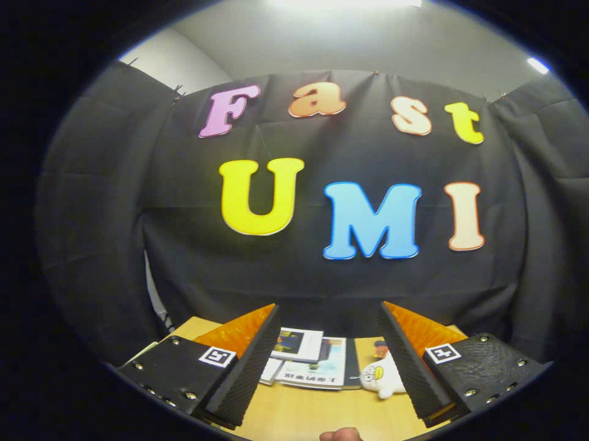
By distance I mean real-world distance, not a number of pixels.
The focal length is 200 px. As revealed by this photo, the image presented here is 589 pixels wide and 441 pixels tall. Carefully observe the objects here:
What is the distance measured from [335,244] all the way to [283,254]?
19.4 cm

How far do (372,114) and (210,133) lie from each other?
75.6 centimetres

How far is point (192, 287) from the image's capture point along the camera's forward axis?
31.73 inches

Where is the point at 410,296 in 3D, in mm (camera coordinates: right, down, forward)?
(423, 330, 609)

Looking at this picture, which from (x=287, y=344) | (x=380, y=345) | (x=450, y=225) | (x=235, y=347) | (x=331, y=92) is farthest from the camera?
(x=331, y=92)

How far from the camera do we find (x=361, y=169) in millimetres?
688

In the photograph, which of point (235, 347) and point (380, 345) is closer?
point (235, 347)

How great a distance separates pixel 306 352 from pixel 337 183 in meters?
0.64

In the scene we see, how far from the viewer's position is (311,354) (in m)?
0.43

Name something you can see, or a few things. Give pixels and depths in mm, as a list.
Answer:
- yellow beak (378, 372): 321 mm

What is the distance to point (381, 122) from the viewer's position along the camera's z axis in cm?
68.1

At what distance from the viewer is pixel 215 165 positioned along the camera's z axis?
2.680 ft

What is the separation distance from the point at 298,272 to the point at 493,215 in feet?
2.83

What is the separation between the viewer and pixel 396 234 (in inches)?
25.36

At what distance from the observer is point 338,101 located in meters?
0.73

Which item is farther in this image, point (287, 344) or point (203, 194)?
point (203, 194)

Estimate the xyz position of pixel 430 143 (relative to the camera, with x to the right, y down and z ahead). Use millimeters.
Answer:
(537, -381, 632)

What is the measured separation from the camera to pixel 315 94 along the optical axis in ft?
2.48
